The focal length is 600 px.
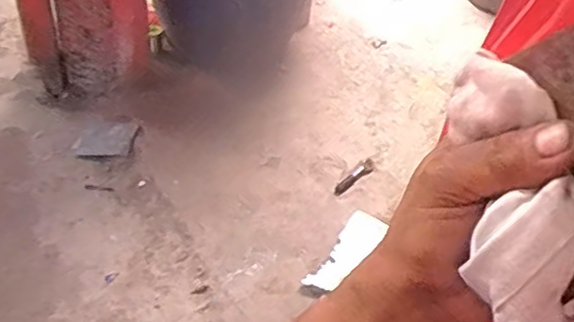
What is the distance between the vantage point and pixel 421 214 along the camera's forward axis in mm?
272

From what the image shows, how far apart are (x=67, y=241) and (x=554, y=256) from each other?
1202mm

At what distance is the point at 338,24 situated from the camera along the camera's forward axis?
2.163 metres

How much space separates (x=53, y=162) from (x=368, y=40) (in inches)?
45.44

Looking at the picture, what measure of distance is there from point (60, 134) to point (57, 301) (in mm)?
498

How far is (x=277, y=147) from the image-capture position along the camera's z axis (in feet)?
5.059

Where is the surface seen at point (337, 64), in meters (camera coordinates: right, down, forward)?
(0.161, -0.312, 1.914)

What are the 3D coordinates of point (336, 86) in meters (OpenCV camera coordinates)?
(0.148, -0.225, 1.792)

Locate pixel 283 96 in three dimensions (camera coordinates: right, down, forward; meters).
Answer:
(-0.010, -0.188, 1.745)

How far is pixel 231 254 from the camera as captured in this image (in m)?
1.279

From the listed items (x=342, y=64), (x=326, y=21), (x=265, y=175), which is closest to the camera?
(x=265, y=175)

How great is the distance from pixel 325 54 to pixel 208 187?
0.750 meters

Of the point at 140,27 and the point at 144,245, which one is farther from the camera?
the point at 140,27

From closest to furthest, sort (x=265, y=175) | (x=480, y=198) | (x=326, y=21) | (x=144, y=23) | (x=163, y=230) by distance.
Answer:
(x=480, y=198) < (x=163, y=230) < (x=265, y=175) < (x=144, y=23) < (x=326, y=21)

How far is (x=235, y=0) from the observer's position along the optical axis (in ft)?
5.701

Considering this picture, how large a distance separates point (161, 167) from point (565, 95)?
1274 mm

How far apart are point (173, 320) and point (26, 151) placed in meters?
0.611

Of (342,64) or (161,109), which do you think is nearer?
(161,109)

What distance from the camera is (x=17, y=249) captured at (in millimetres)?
1238

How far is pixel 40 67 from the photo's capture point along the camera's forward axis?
1.601 meters

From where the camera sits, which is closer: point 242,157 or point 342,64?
point 242,157

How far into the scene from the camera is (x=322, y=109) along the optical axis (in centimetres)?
169.5

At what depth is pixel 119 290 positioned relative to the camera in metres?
1.212
